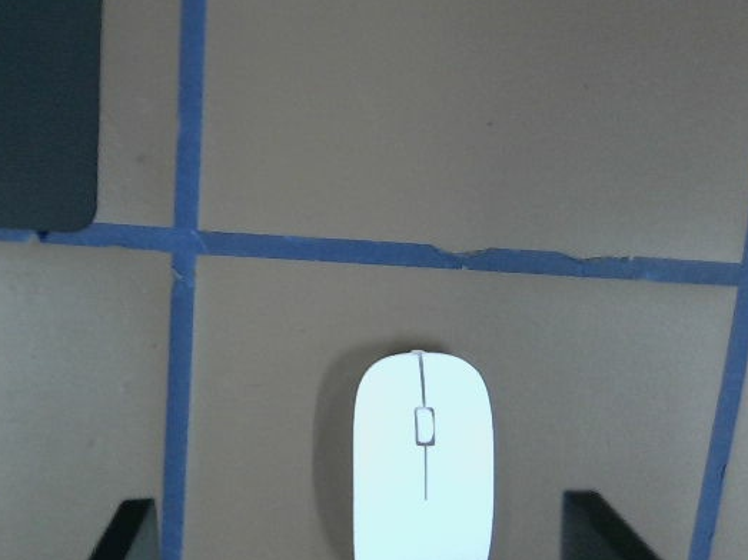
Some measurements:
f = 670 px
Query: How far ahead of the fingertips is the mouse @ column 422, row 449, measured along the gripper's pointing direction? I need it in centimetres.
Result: 10.3 cm
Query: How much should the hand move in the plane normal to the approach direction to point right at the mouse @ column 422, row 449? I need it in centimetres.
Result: Right: 3.4 cm / down: 2.6 cm
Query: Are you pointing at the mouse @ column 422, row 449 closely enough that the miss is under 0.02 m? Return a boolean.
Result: False
